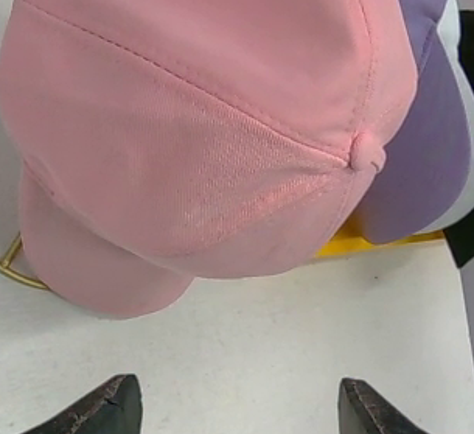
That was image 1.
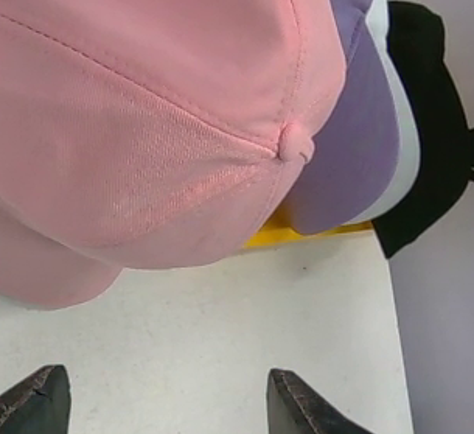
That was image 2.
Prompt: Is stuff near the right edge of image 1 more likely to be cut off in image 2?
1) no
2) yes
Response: 1

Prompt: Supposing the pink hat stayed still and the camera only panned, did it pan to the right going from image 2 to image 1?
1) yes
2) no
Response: 2

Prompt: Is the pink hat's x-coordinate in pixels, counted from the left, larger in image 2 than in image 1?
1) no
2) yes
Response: 1

